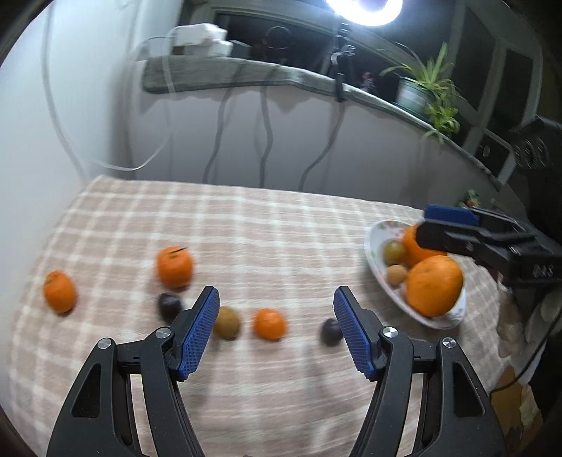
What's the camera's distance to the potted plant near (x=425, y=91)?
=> Roughly 41.6 cm.
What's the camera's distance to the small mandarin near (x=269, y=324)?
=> Roughly 15.9 cm.
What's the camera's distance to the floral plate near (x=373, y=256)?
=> Roughly 22.8 cm.
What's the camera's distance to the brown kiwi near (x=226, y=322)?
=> Roughly 15.2 cm.
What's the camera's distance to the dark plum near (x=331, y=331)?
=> Roughly 16.7 cm.
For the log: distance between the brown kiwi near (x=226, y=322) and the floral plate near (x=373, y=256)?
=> Roughly 17.1 cm.
